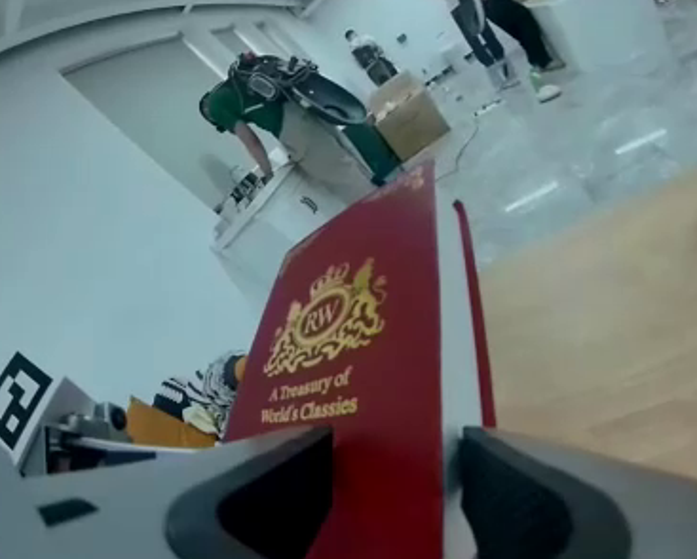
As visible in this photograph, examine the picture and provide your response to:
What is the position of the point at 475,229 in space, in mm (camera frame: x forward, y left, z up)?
(1309, -621, 254)

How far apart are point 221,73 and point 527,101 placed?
2.907m

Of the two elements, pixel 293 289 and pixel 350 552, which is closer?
pixel 350 552

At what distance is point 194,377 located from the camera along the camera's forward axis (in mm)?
1119

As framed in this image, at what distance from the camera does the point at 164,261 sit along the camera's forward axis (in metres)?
1.480

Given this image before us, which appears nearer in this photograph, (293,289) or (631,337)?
(293,289)

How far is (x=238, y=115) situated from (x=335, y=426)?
1741mm

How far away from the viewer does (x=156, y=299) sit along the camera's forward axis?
1.377 metres

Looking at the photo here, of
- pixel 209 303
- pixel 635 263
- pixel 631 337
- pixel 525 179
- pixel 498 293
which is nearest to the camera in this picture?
pixel 631 337

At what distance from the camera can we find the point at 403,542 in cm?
8.0

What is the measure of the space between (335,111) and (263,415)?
1.662m

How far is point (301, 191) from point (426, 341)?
1756 mm

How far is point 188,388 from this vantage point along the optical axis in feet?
3.794

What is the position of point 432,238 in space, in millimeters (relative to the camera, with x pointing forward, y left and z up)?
(134, -40, 20)

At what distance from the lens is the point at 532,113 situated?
5.159 ft

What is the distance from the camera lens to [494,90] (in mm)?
2309

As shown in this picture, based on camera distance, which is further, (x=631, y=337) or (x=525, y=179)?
(x=525, y=179)

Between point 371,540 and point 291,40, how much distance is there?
5.237m

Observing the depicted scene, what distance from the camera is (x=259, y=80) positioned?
131.6 cm

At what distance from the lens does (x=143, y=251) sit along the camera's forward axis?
1411 mm

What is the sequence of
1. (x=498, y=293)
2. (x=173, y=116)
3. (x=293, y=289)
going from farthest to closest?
(x=173, y=116) > (x=498, y=293) > (x=293, y=289)

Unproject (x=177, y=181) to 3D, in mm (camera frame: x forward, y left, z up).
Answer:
(1705, 1100, 614)

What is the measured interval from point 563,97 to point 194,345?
2720mm
